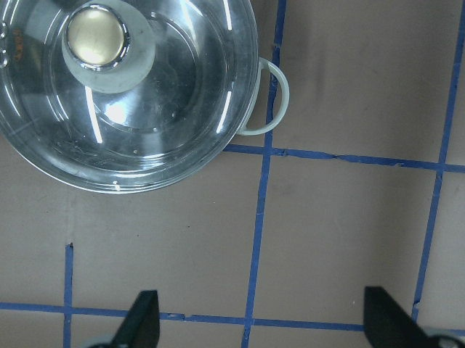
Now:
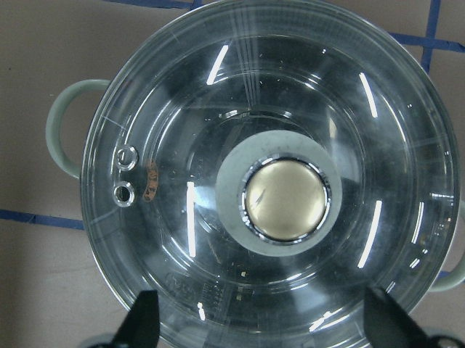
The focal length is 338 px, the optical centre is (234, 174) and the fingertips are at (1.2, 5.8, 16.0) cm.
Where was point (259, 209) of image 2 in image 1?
[74, 40]
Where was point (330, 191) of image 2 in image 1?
[130, 39]
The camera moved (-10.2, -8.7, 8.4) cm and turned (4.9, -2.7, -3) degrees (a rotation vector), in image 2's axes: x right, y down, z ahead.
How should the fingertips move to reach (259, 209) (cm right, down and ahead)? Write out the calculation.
Match in image 1: (74, 40)
Lens distortion: small
Without the rotation = (74, 40) rotated by (-4.9, 2.7, 3) degrees = (104, 67)
Parallax in x = 104 - 259 = -155 px
Pixels from centre = 104 - 234 = -130 px
Depth = (focal length · move right - pixels from centre · move ahead) / parallax = (338 · (-10.2) - (-130) · 8.4) / (-155) = (-3447.6 - (-1092)) / (-155) = -2355.6 / (-155) = 15.2 cm
Right of the camera = (x - centre x) · depth / focal length = (259 - 234) · 15.2 / 338 = 1.1 cm
Down from the camera = (y - centre y) · depth / focal length = (209 - 174) · 15.2 / 338 = 1.6 cm
From the fingertips = (right, down, depth) - fingertips = (1.1, 1.6, 15.2) - (1.2, 5.8, 16.0) = (-0.1, -4.2, -0.8) cm
Is that point where the fingertips would close? no
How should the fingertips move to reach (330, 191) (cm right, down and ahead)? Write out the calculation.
Match in image 1: (130, 39)
Lens distortion: small
Without the rotation = (130, 39) rotated by (-4.9, 2.7, 3) degrees = (156, 68)
Parallax in x = 156 - 330 = -174 px
Pixels from centre = 156 - 234 = -78 px
Depth = (focal length · move right - pixels from centre · move ahead) / parallax = (338 · (-10.2) - (-78) · 8.4) / (-174) = (-3447.6 - (-655.2)) / (-174) = -2792.4 / (-174) = 16.0 cm
Right of the camera = (x - centre x) · depth / focal length = (330 - 234) · 16.0 / 338 = 4.5 cm
Down from the camera = (y - centre y) · depth / focal length = (191 - 174) · 16.0 / 338 = 0.8 cm
From the fingertips = (right, down, depth) - fingertips = (4.5, 0.8, 16.0) - (1.2, 5.8, 16.0) = (3.3, -5.0, 0.0) cm
Is that point where the fingertips would close? no
